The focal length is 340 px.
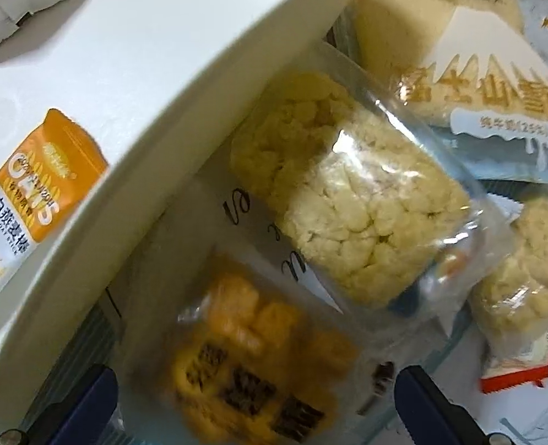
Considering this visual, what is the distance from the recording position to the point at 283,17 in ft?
0.240

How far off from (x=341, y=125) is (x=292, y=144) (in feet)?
0.062

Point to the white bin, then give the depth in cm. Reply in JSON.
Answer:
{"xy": [211, 82], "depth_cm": 7.1}

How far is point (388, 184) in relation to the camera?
0.360ft

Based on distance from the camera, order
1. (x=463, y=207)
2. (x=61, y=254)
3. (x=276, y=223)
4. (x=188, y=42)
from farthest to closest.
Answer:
(x=188, y=42), (x=276, y=223), (x=463, y=207), (x=61, y=254)

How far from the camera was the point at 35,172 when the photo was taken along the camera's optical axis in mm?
123

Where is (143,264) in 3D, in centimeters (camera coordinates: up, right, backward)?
(-1.8, -5.9, -14.5)

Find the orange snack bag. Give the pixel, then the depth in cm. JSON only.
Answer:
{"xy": [255, 374], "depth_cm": 10.9}

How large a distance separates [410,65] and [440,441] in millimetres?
137

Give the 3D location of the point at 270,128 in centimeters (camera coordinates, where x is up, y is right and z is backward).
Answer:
(3.5, -0.1, -12.2)

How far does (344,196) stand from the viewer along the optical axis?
11.4 centimetres

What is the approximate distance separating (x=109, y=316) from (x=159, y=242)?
44 mm

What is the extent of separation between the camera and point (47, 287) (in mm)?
64

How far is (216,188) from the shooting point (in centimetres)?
14.9

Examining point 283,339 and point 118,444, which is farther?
point 118,444

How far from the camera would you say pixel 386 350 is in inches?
4.89

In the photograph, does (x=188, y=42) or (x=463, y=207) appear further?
(x=188, y=42)

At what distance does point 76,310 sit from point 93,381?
3.8cm

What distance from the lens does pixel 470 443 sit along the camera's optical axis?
59mm
